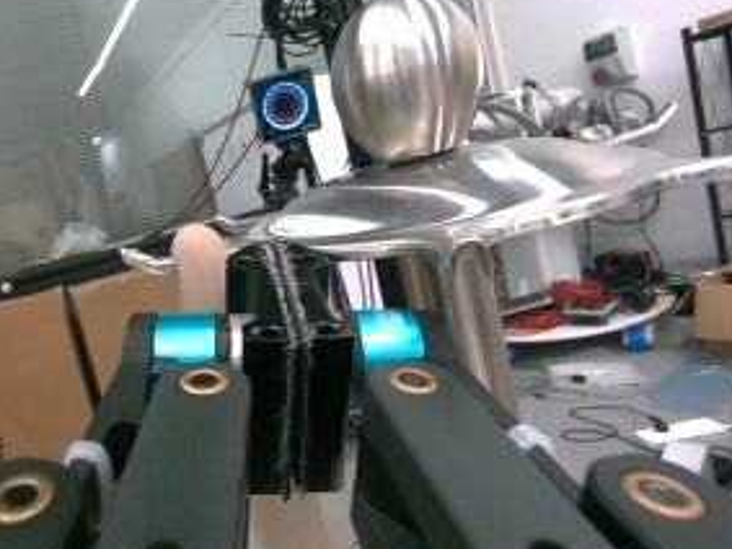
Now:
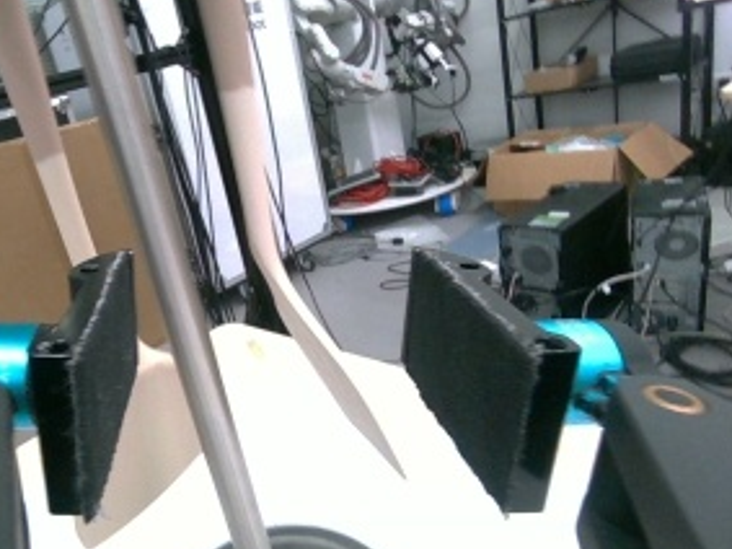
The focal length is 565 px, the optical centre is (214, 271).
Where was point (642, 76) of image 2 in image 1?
out of view
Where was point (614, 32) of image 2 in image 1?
out of view
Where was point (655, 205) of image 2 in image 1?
out of view
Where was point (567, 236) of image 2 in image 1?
out of view
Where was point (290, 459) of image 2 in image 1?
out of view
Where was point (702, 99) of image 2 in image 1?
out of view
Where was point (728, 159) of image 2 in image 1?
out of view
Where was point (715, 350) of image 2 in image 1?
out of view
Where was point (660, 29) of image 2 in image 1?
out of view
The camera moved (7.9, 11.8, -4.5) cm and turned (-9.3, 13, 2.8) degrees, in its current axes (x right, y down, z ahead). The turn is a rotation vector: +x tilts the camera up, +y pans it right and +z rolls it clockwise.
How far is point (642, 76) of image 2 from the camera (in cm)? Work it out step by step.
Match in image 1: out of view, so can't triangulate
Depth by eye ≈ 237.8 cm
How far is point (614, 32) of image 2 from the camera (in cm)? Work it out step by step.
Match in image 1: out of view, so can't triangulate
Depth by eye ≈ 255.1 cm
